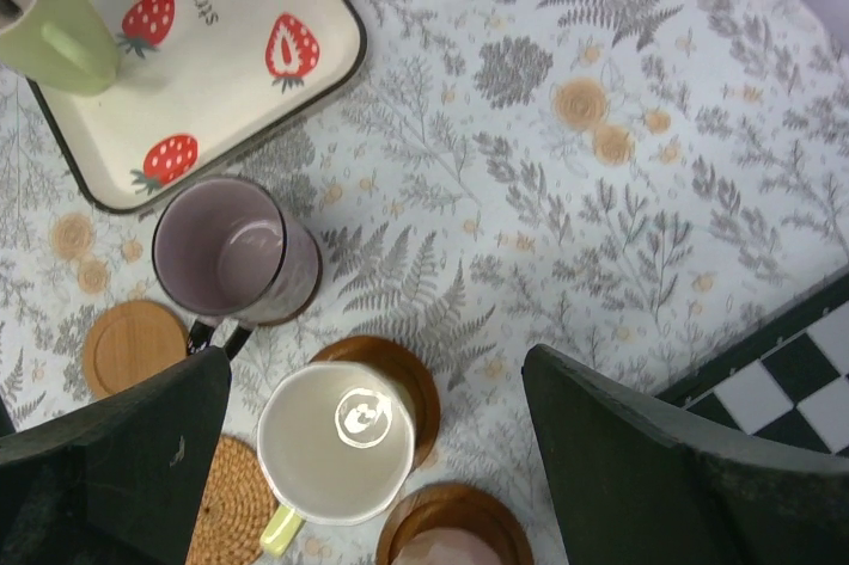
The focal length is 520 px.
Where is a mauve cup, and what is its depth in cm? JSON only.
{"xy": [234, 251], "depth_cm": 40.8}
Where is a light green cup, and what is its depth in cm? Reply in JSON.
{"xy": [52, 42], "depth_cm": 36.5}
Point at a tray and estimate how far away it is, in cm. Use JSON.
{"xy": [231, 65], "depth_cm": 43.3}
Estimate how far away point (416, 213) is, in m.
0.402
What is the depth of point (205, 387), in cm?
12.9
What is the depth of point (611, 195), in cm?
38.6
